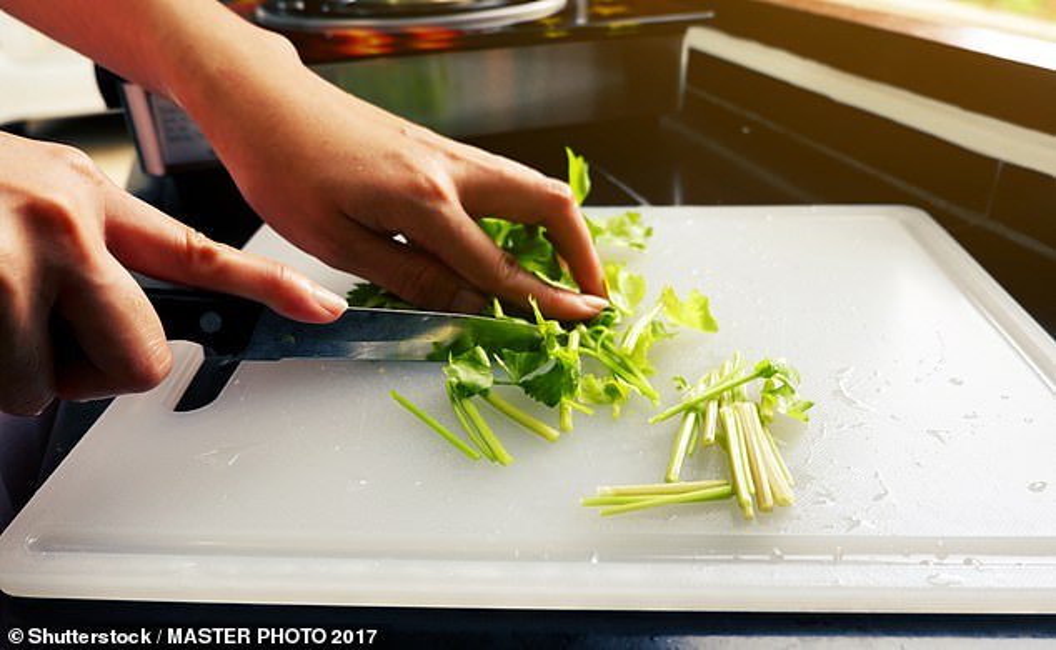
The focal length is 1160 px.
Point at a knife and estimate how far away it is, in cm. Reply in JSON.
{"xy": [320, 342], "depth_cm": 47.5}
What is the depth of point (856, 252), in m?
0.576
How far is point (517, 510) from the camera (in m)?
0.417
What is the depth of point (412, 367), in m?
0.493
